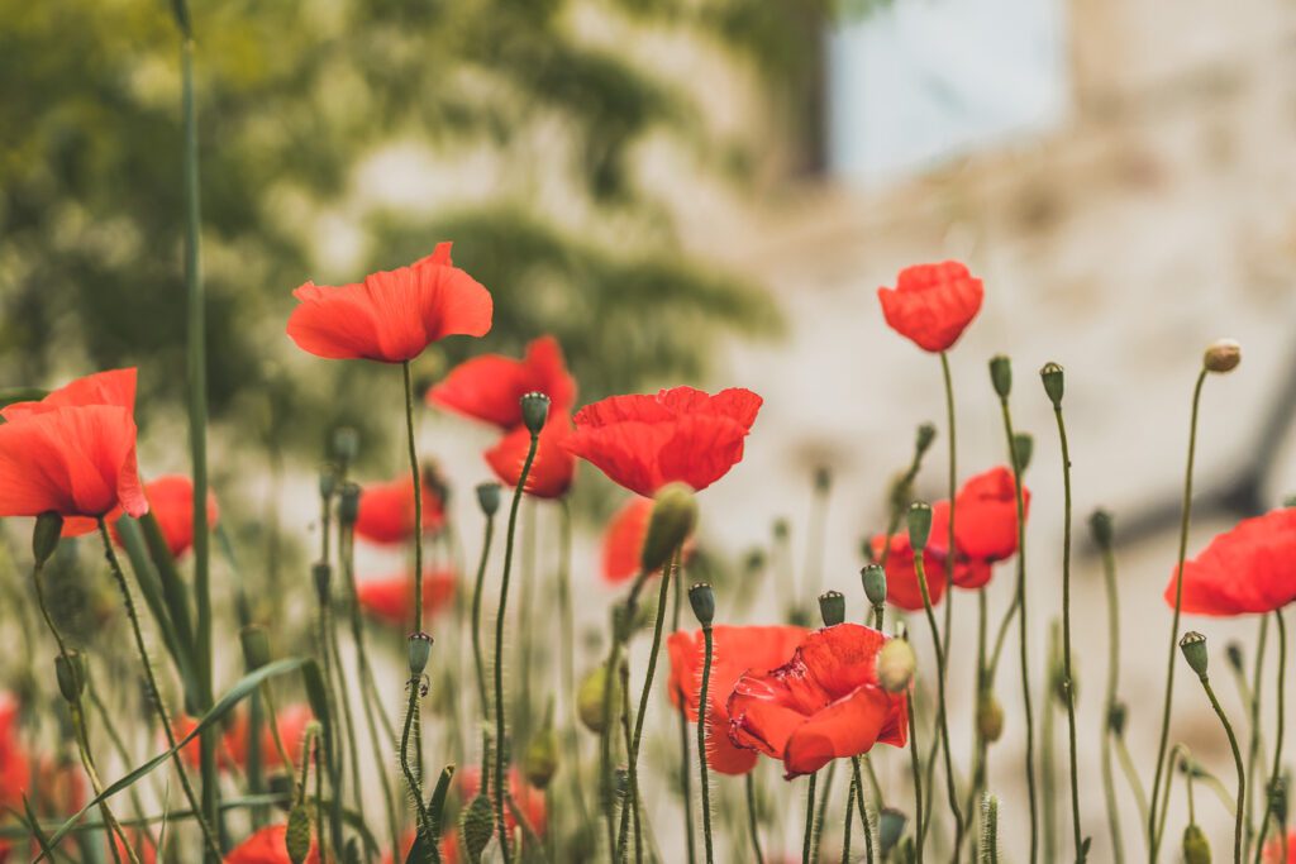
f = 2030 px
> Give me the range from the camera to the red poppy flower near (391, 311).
0.620 m.
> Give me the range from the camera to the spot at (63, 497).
0.598 m.
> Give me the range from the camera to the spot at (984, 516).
0.698 m.
